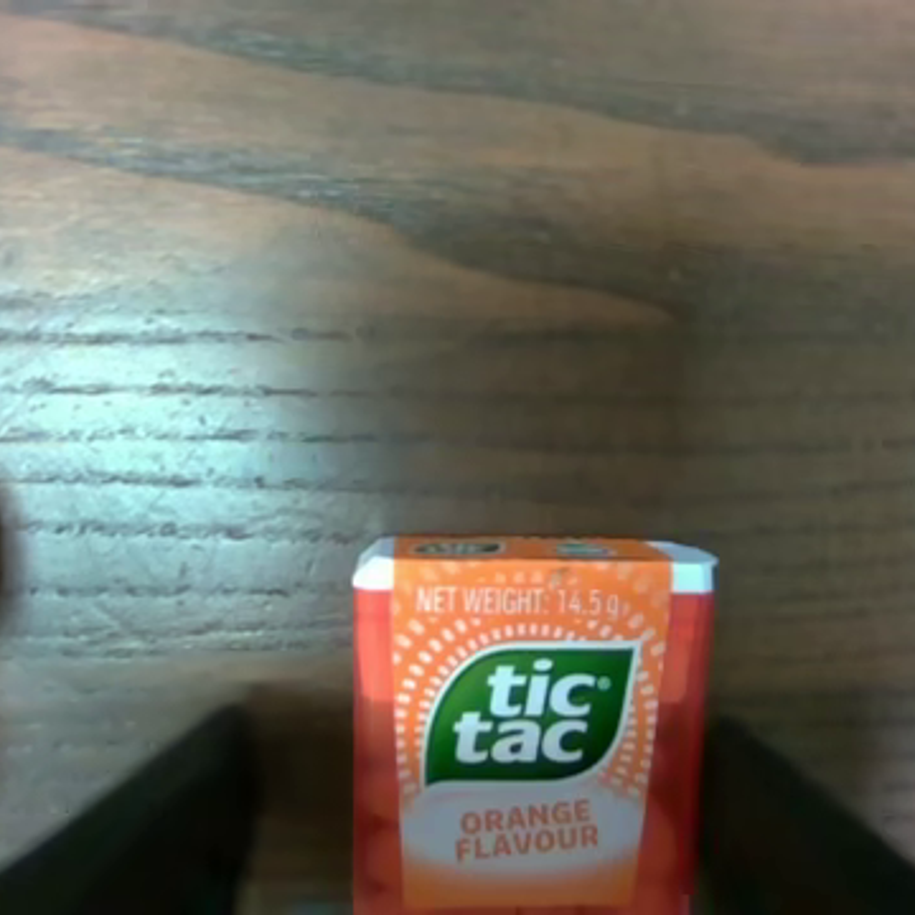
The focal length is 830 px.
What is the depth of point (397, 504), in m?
0.100
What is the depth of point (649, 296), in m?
0.102
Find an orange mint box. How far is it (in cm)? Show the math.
Location: (535, 636)
Edge pixels: (354, 725), (702, 725)
Apparent size = 702 − 354 = 348 px
True size ≈ 3.6 cm
Distance = focal length × true size / apparent size = 830 × 3.6 / 348 = 8.6 cm
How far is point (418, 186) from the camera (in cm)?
9.8
